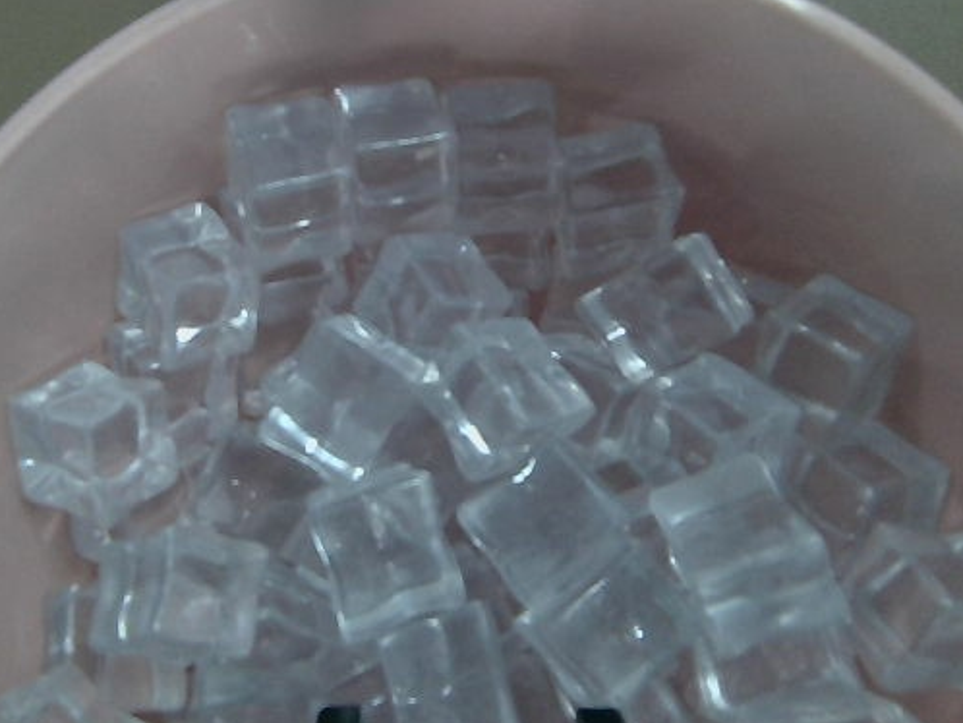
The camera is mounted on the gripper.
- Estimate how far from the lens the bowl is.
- approximately 151 millimeters
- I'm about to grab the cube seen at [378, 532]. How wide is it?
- approximately 22 millimeters
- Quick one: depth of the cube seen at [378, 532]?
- approximately 162 millimeters
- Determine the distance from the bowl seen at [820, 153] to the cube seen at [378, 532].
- approximately 101 millimeters
